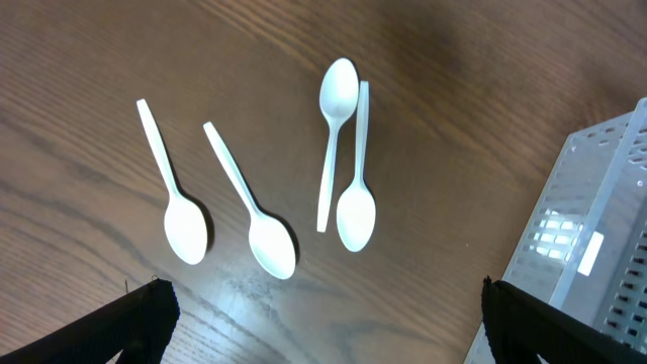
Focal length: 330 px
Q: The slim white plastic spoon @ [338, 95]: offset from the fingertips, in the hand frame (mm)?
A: Right 12 mm, up 7 mm and forward 254 mm.
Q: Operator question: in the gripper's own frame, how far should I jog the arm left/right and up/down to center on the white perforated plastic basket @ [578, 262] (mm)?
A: Right 191 mm and down 90 mm.
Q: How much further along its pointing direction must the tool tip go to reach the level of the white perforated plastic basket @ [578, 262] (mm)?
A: Approximately 124 mm.
